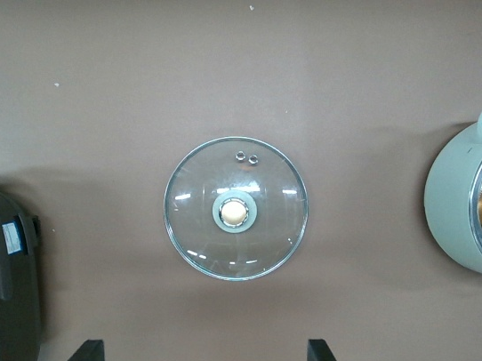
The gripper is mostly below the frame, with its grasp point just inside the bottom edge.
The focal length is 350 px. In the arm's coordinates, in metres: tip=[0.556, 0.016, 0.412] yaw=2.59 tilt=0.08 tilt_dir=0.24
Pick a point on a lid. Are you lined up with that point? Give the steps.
Lid: at (236, 196)
Going straight down, the gripper lands at: (235, 223)
Gap right in the picture ≈ 0.001 m
Gap up in the picture ≈ 0.040 m
Picture right, in the arm's axes = (cos(yaw), sin(yaw)) = (cos(2.59), sin(2.59)) = (-0.852, 0.524)
Picture up, in the arm's axes = (-sin(yaw), cos(yaw)) = (-0.524, -0.852)
Move = gap right × picture right + gap up × picture up = 0.001 × (-0.852, 0.524) + 0.040 × (-0.524, -0.852) = (-0.022, -0.034) m
New position = tip + move = (0.556, 0.016) + (-0.022, -0.034) = (0.534, -0.018) m
Length of the move = √((-0.022)² + (-0.034)²) = 0.040 m
Lined up (within 0.02 m)? 0.040 ≥ 0.02, so no
